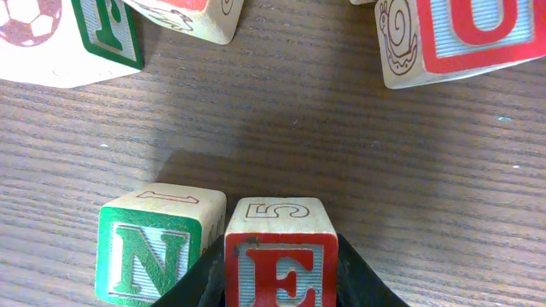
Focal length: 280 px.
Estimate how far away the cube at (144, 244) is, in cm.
8.0
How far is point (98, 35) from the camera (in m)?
0.078
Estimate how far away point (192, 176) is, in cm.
10.4
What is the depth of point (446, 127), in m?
0.097
